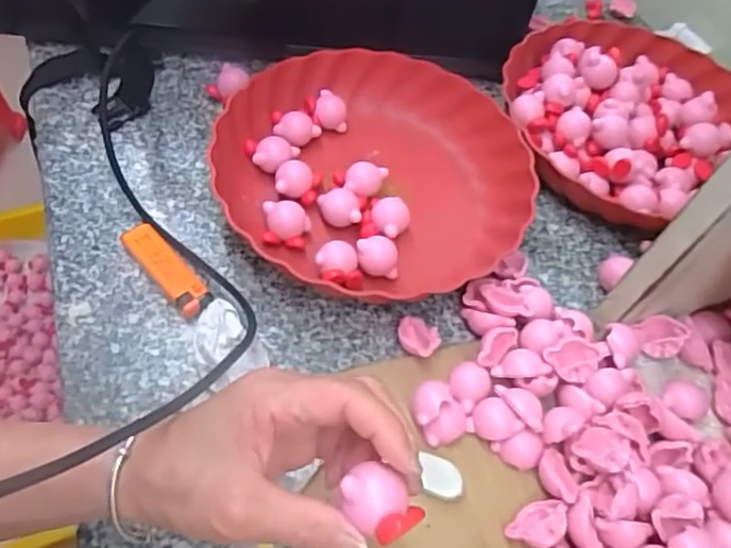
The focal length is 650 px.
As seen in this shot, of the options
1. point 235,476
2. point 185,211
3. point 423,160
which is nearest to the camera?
point 235,476

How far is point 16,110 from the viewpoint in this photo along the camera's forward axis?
1.493 meters

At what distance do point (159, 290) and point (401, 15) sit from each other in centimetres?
32.2

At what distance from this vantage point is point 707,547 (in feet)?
1.233

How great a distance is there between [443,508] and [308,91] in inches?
13.72

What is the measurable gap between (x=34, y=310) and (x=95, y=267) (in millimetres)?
877

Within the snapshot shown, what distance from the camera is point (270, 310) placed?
1.526 ft

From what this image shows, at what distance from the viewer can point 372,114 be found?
575 mm

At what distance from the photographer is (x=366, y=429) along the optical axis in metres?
0.284

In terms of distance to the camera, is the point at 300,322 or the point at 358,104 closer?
the point at 300,322

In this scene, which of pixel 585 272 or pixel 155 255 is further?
pixel 585 272

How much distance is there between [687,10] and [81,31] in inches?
24.29

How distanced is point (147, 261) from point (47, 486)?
0.625 ft

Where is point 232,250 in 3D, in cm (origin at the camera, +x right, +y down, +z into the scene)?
(-10.0, -2.0, 49.0)

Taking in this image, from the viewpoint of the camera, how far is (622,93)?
565mm

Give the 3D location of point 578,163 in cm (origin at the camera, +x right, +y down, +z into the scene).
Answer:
(17.6, -9.4, 53.5)

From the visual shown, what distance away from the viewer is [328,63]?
0.557m

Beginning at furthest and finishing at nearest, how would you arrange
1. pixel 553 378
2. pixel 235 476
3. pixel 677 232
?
pixel 553 378 > pixel 677 232 > pixel 235 476

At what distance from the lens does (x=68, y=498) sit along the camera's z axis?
0.309 meters

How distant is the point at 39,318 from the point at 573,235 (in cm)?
104.9

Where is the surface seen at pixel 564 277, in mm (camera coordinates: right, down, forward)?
(156, 1, 516)

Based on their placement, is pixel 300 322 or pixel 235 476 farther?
pixel 300 322

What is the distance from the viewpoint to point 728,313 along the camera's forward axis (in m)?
0.478
